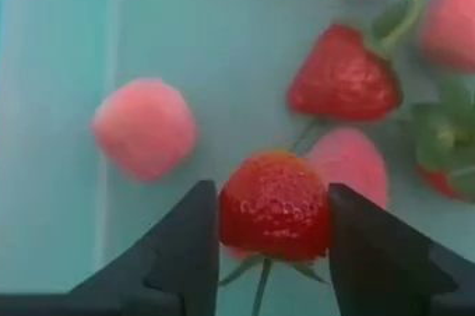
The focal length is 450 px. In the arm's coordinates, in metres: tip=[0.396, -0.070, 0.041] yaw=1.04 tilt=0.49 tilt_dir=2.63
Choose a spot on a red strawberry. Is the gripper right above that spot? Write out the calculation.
Red strawberry: at (274, 204)
Where the gripper would land: (271, 216)
Gap right in the picture ≈ -0.002 m
Gap up in the picture ≈ 0.003 m
Picture right, in the arm's axes = (cos(yaw), sin(yaw)) = (cos(1.04), sin(1.04)) = (0.506, 0.862)
Picture up, in the arm's axes = (-sin(yaw), cos(yaw)) = (-0.862, 0.506)
Move = gap right · picture right + gap up · picture up = -0.002 · (0.506, 0.862) + 0.003 · (-0.862, 0.506) = (-0.004, 0.000) m
New position = tip + move = (0.396, -0.070) + (-0.004, 0.000) = (0.392, -0.070) m
Distance to move = √((-0.004)² + 0.000²) = 0.004 m
Lined up (within 0.02 m)? 0.004 < 0.02, so yes
